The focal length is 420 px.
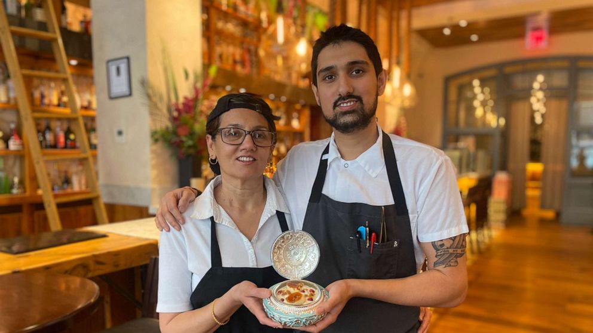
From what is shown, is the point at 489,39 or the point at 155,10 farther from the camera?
the point at 489,39

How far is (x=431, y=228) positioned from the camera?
4.30ft

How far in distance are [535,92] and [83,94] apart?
9345mm

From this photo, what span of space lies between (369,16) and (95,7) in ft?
9.97

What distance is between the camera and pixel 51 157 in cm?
333

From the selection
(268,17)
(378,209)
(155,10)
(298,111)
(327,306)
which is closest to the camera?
(327,306)

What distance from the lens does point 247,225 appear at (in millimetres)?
1384

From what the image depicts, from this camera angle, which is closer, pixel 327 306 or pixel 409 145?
pixel 327 306

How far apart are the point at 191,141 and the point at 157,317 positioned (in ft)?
6.16

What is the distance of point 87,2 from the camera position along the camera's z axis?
4.88 m

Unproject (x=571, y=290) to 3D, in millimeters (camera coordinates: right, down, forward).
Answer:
(2992, 1358, 4547)

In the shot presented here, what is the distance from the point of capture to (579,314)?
3889mm

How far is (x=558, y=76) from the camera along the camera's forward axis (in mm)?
9281

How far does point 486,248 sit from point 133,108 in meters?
5.54

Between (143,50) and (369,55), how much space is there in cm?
288

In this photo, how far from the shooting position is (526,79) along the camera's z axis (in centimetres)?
960

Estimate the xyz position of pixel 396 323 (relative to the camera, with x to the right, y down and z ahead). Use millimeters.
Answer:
(326, 510, 1357)

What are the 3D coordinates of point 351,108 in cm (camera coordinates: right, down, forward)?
(18, -19, 135)

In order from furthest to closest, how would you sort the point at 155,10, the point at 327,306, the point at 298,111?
the point at 298,111 > the point at 155,10 > the point at 327,306

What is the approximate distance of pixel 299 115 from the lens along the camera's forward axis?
6895mm

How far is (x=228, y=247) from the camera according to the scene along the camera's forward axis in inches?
52.6

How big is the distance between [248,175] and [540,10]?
7.25 meters
